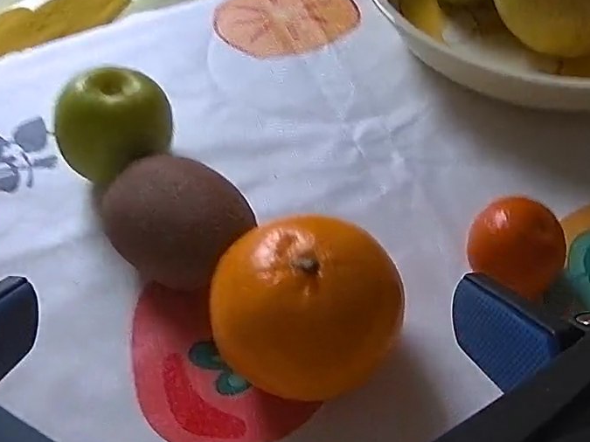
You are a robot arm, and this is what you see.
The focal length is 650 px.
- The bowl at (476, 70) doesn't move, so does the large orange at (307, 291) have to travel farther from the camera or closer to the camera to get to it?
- farther
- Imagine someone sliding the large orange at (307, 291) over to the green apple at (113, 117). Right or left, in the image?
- left
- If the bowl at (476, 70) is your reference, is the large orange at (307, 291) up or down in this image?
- down
